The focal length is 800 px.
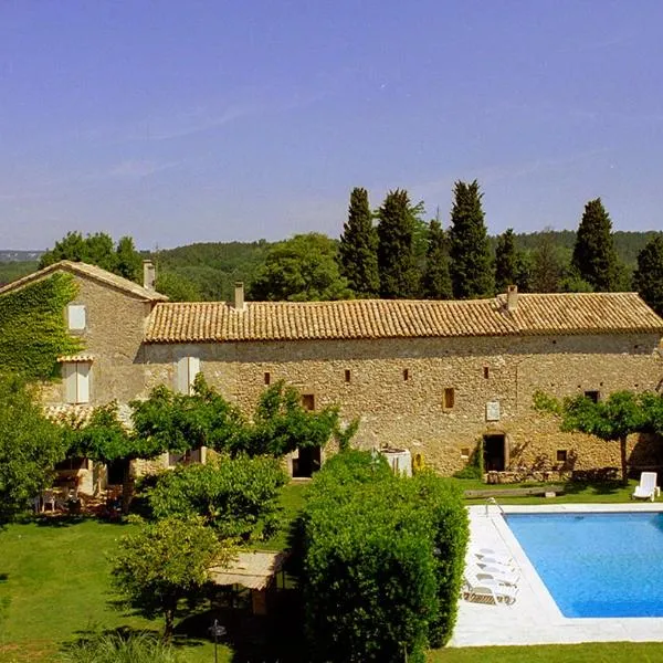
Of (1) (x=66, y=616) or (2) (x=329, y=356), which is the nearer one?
(1) (x=66, y=616)

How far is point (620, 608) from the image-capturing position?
1803 cm

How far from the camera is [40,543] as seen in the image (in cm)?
2305

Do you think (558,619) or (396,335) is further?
(396,335)

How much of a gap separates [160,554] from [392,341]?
16.8 meters

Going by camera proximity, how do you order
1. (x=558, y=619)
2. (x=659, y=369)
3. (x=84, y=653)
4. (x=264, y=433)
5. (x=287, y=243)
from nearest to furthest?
(x=84, y=653) < (x=558, y=619) < (x=264, y=433) < (x=659, y=369) < (x=287, y=243)

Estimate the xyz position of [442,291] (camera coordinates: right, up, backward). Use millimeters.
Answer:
(7511, 2728, -53844)

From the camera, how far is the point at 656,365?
101 feet

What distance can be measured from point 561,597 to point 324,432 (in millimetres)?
10085

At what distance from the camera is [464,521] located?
55.3ft

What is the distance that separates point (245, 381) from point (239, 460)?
10.0 metres

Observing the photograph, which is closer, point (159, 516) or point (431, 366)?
point (159, 516)

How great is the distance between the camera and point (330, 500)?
55.8ft

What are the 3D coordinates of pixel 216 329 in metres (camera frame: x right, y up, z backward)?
(-4.31, 0.06, -29.70)

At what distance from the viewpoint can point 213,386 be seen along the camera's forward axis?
2950 centimetres

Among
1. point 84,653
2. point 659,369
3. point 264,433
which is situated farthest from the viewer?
point 659,369

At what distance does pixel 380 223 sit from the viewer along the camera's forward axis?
174 feet

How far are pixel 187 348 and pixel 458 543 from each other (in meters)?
15.9

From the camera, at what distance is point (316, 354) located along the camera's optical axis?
29.9m

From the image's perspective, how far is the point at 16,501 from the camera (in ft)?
66.3

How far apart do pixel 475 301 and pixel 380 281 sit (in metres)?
21.2

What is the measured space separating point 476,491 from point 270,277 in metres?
29.0

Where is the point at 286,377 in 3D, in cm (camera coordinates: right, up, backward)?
(-168, -172, -2991)
